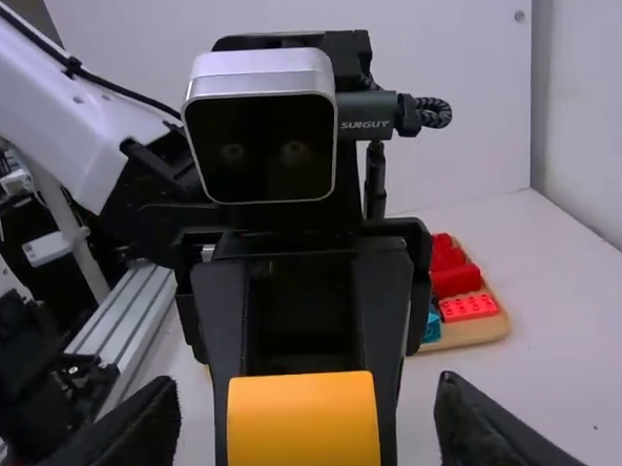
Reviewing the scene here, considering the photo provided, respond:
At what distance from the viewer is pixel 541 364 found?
1.402 ft

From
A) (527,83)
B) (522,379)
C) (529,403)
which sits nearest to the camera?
(529,403)

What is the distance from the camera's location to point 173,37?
695 millimetres

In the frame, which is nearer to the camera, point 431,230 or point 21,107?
point 21,107

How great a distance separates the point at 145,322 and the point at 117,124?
43.5 centimetres

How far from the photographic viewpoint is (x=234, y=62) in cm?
11.3

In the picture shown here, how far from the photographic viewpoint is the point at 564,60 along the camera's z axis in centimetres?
66.8

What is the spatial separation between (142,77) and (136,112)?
541 millimetres

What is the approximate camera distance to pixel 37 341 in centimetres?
37.7

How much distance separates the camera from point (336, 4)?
676mm

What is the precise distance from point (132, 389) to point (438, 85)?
680 millimetres

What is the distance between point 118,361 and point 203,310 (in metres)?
0.478

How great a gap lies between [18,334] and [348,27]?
63.4cm

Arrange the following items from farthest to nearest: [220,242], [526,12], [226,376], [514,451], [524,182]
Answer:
[524,182], [526,12], [220,242], [226,376], [514,451]

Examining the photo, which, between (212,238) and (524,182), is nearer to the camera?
(212,238)

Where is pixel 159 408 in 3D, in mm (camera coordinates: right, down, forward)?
(-31, 36, 81)

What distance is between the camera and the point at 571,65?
0.654 metres

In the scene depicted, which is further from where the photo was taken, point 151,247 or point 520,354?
point 520,354

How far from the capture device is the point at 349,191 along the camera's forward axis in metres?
0.155

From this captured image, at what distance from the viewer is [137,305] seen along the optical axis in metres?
0.644

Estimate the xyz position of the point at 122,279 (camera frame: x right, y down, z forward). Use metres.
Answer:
(-0.346, 0.086, 0.744)

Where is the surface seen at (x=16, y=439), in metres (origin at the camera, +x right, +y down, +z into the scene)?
(-0.279, 0.195, 0.375)

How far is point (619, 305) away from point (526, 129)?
1.304 feet
